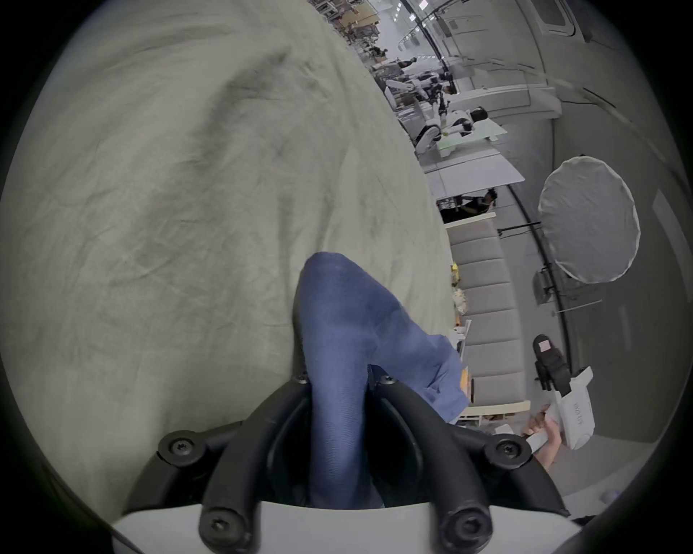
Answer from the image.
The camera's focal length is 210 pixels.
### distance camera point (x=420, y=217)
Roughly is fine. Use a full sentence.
From the viewpoint of this photo, point (x=420, y=217) is 490 mm away.

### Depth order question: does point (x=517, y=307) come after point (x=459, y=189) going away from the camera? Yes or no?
No.

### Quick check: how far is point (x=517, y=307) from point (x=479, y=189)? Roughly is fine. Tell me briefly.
The straight-line distance between point (x=517, y=307) and point (x=479, y=189) is 2204 mm.

